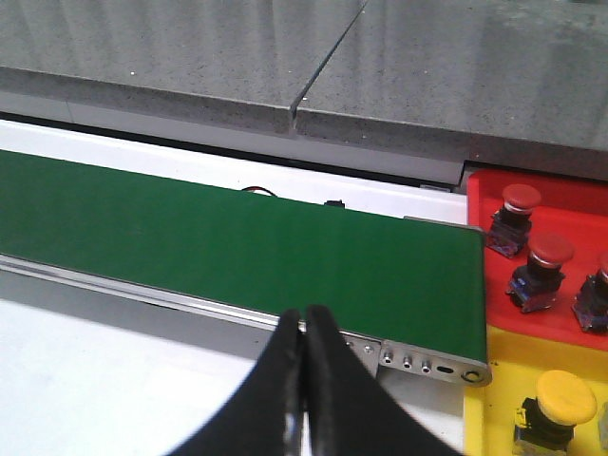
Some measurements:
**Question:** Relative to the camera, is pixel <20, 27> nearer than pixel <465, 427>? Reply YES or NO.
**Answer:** NO

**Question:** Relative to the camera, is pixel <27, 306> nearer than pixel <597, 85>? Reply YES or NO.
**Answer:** YES

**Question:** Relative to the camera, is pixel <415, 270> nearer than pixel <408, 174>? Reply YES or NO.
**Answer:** YES

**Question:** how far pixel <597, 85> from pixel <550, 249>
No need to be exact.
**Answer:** 36 cm

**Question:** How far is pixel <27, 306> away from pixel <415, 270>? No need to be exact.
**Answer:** 38 cm

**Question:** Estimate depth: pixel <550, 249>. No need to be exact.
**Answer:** 42 cm

